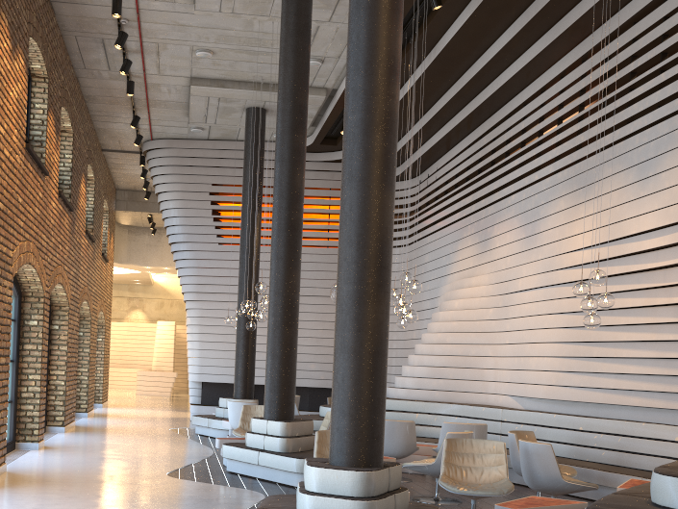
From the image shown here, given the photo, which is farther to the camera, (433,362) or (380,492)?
(433,362)

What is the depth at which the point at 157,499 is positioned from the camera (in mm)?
7921

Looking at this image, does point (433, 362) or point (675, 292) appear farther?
point (433, 362)

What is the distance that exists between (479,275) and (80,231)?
7.57 metres

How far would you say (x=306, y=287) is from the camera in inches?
728

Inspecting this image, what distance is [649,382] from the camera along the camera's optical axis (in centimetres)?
946

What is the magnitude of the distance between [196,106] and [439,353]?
6460 millimetres

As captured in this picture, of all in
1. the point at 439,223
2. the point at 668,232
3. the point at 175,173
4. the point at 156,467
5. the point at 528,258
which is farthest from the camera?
the point at 175,173

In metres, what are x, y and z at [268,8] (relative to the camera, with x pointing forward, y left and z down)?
(11.55, 0.93, -3.18)

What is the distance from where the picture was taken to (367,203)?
19.1ft

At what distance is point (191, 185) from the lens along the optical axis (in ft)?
61.1

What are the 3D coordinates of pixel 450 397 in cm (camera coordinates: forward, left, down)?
(1282, -169, 216)

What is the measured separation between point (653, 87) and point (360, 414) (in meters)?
5.35

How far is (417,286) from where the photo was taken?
32.1 ft

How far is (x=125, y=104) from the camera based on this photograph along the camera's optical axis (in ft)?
53.3

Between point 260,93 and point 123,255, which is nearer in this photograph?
point 260,93

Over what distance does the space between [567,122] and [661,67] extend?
1992mm

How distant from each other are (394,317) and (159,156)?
6186mm

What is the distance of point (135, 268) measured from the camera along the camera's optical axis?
31.7m

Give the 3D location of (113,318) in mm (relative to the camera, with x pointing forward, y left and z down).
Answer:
(38057, 10309, 2847)

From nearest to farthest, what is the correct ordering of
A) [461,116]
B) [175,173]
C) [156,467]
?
[156,467]
[461,116]
[175,173]

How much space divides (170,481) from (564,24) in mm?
6982

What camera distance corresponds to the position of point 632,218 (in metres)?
9.22
